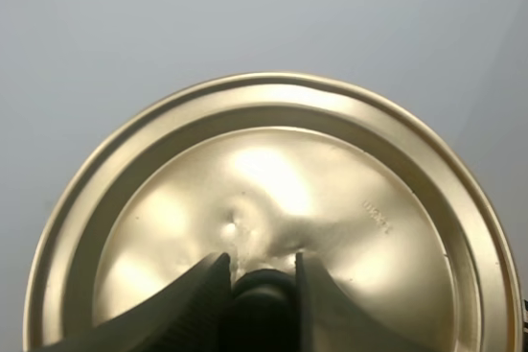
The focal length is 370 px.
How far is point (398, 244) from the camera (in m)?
0.14
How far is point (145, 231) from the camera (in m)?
0.14
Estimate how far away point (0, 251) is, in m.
0.34
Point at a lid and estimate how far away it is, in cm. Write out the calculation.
Location: (264, 169)
Edge pixels: (61, 199), (509, 253)
Apparent size = sqrt((509 - 61)**2 + (253 - 199)**2) = 451 px
Actual size ~ 16.1 cm
Distance from the camera = focal length * actual size / apparent size = 370 * 16.1 / 451 = 13.2 cm
